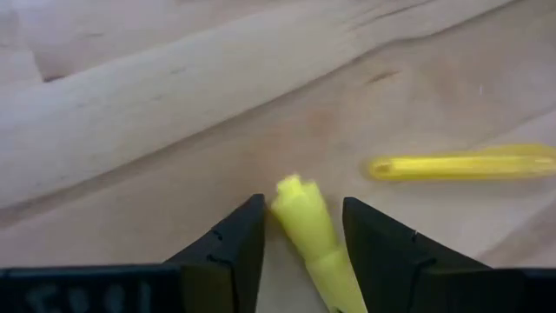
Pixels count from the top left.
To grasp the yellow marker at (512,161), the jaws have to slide right.
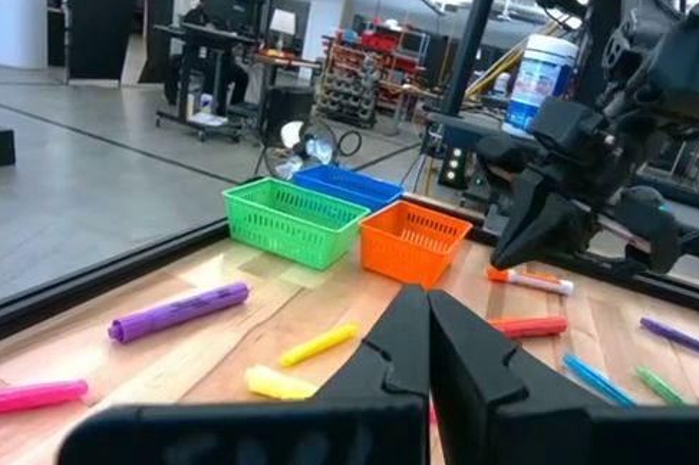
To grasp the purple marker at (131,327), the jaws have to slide left.
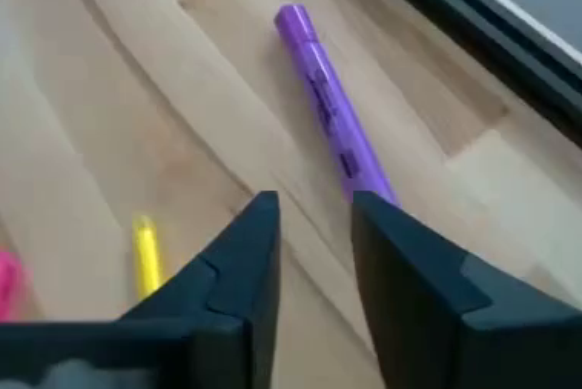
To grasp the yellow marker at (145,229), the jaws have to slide left.
